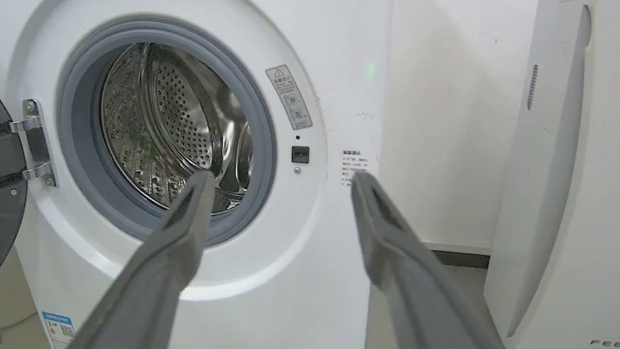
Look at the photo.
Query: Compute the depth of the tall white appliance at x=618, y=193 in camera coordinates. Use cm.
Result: Around 53.8 cm.
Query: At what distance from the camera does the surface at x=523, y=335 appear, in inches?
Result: Approximately 27.1 in.
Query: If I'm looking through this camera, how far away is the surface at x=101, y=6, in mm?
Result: Depth: 410 mm.
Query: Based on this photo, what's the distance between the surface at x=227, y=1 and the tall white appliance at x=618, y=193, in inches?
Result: 23.9 in
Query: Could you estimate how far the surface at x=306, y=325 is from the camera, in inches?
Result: The camera is 20.7 in from the surface at x=306, y=325.
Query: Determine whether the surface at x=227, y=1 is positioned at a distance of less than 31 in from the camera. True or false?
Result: True.
